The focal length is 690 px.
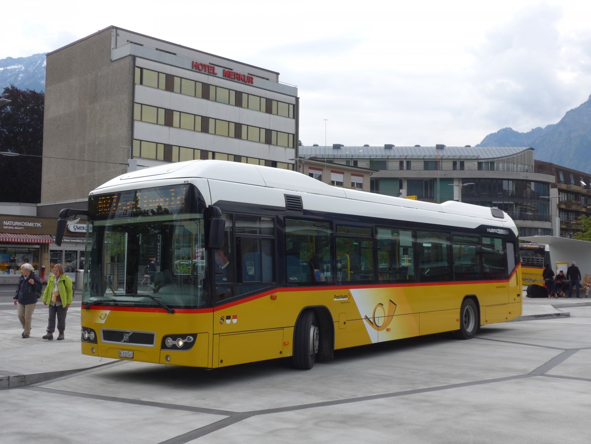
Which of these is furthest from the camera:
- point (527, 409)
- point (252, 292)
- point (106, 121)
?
point (106, 121)

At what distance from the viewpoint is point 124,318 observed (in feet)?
31.6

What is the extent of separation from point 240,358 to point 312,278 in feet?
7.05

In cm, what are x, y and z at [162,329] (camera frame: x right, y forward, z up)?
(-178, 927, -144)

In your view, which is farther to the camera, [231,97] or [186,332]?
[231,97]

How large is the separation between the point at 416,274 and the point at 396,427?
7309 millimetres

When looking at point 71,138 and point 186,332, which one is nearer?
point 186,332

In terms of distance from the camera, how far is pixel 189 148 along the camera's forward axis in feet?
172

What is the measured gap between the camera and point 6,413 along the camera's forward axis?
309 inches

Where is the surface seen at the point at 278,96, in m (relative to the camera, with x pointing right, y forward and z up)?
(-1.48, 59.97, 10.85)

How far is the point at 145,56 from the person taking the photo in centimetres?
5072

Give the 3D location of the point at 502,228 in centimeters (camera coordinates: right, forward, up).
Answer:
(533, 1780, -17)

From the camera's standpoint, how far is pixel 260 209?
10.4 metres

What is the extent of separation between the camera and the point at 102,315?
9945 mm

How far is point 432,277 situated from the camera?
14.6 m

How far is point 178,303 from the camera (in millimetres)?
9195

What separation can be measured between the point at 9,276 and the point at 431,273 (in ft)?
116

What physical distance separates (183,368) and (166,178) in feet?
11.4

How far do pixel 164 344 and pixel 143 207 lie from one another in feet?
6.38

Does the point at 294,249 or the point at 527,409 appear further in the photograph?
the point at 294,249

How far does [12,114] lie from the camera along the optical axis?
59469mm

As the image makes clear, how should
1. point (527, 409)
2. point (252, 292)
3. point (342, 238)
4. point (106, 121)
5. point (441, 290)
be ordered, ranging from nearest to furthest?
point (527, 409) < point (252, 292) < point (342, 238) < point (441, 290) < point (106, 121)

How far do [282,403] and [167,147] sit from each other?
44.3 meters
